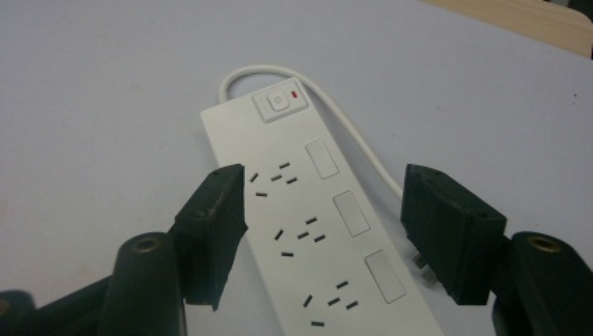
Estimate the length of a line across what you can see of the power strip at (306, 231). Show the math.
Physical size ~ 8.3 cm
Edges: (256, 259), (367, 199)
Size in the image = sqrt((367 - 256)**2 + (259 - 199)**2) = 126 px
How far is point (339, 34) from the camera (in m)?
0.297
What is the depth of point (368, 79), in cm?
27.6
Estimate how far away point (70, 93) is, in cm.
27.3
